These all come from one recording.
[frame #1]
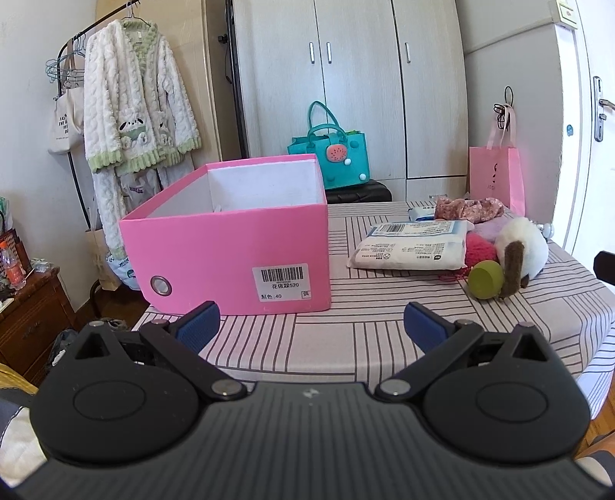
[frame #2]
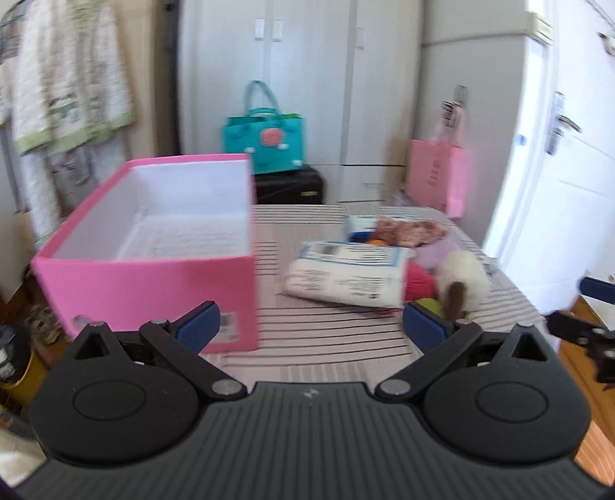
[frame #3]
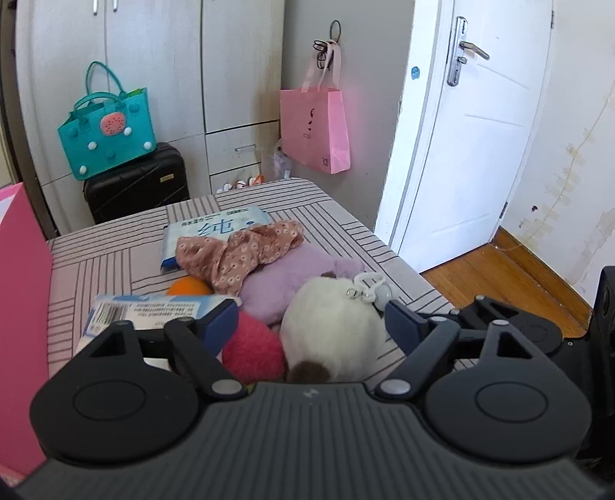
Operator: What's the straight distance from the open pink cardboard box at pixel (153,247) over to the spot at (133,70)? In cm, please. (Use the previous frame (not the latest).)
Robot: 106.9 cm
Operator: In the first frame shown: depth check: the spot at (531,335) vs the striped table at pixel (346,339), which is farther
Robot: The striped table at pixel (346,339)
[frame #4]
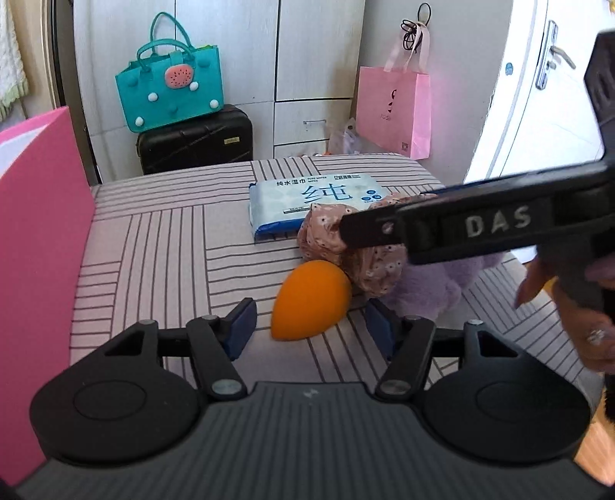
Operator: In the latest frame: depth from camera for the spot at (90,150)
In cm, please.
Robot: 78.4 cm
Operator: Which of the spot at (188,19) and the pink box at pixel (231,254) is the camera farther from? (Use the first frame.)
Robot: The spot at (188,19)
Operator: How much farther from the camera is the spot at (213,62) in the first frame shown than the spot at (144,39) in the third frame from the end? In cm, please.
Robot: 30.0 cm
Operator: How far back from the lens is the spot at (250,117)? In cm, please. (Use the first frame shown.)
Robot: 114.4 cm
